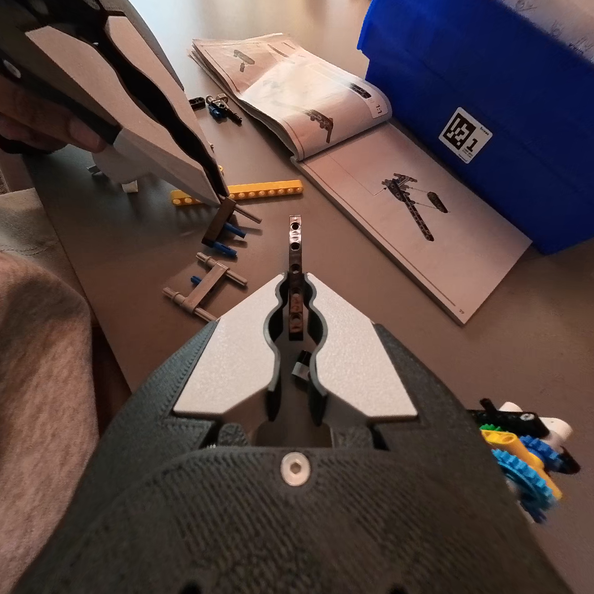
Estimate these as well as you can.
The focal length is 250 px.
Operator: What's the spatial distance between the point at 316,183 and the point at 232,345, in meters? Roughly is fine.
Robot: ~0.18 m
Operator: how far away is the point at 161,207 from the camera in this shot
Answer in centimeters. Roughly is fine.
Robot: 18 cm, roughly.
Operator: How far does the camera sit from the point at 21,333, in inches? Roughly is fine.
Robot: Roughly 5 in.
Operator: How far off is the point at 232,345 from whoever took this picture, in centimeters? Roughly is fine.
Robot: The depth is 8 cm.
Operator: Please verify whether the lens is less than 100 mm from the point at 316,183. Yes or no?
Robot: No.
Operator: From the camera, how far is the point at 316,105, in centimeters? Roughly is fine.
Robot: Around 23 cm.
